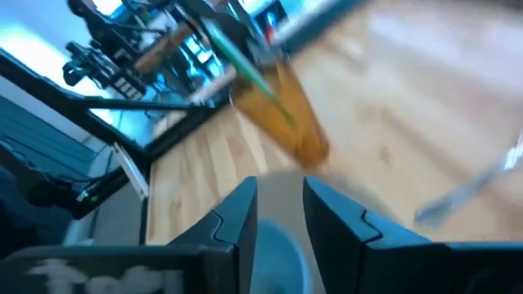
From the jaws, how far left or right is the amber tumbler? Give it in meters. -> right 0.035 m
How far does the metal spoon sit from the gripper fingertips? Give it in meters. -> 0.247 m
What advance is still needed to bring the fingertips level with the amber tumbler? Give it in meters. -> 0.239 m
